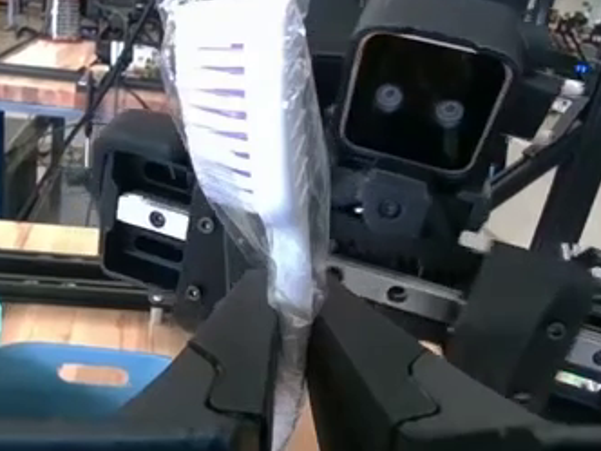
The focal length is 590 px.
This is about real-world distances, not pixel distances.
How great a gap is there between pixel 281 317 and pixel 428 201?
0.108 m

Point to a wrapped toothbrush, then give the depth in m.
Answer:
(238, 76), 0.087 m

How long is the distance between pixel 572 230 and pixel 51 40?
1820 mm

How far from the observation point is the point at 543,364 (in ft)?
0.563

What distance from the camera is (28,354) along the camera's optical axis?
371 mm

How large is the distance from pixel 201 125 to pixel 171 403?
4.6 cm

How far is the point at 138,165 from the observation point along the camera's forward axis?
0.193 m

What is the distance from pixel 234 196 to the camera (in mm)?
92

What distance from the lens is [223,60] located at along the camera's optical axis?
0.288 ft

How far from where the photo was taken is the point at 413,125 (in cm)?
18.1

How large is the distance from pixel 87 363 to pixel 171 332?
17.1cm

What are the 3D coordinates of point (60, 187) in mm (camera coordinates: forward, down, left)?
(2499, -168, 1067)

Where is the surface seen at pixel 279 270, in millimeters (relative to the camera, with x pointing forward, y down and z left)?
(90, 7, 3)

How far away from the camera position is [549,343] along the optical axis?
170 mm

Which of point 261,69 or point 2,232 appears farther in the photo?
point 2,232

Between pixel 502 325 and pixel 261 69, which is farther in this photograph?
pixel 502 325

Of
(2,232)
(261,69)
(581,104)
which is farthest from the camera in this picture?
(2,232)

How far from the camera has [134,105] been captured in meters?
1.512
